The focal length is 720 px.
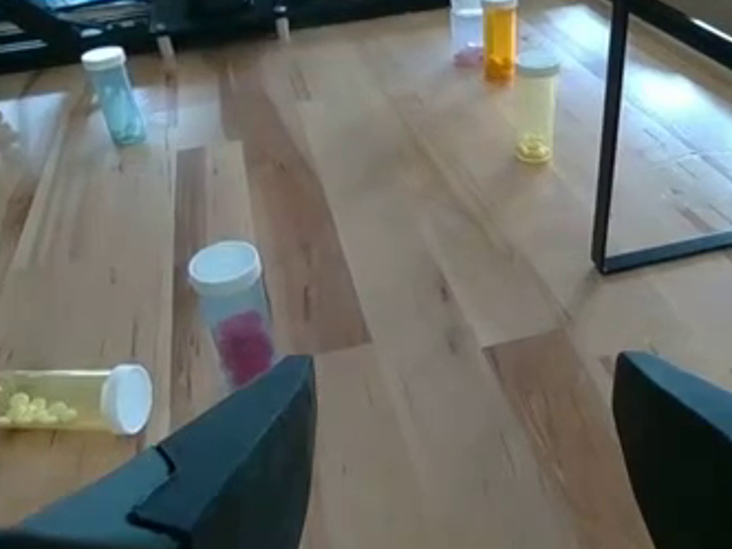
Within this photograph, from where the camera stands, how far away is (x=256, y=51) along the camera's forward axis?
24.95 inches

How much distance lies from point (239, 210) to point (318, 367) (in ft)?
0.48

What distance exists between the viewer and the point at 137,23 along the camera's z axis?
2.142 ft

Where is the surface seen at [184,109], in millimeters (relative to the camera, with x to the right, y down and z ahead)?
(-137, -126, 549)

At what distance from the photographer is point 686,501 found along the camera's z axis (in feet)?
0.27

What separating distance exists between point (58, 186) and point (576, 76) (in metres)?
0.37

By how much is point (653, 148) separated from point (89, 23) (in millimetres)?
518

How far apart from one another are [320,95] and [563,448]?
36.3 cm

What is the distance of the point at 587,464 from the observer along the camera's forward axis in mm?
254

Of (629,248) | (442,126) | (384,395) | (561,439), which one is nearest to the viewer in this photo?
(561,439)

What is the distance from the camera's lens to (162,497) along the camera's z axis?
6.5 centimetres

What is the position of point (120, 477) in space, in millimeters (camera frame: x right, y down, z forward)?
(-23, 19, 68)

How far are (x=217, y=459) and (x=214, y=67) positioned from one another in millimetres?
586

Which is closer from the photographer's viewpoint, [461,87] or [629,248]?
[629,248]

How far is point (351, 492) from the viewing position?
256 mm

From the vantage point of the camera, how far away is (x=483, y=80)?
540 millimetres

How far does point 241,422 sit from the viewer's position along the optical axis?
0.08m

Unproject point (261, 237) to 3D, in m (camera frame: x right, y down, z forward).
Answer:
(-0.056, -0.021, 0.395)

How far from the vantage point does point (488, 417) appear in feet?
0.91

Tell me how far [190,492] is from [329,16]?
67.1cm

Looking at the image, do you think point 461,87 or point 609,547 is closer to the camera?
point 609,547

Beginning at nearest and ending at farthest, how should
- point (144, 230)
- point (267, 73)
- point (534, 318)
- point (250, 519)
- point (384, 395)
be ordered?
1. point (250, 519)
2. point (384, 395)
3. point (534, 318)
4. point (144, 230)
5. point (267, 73)

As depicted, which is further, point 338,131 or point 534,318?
point 338,131
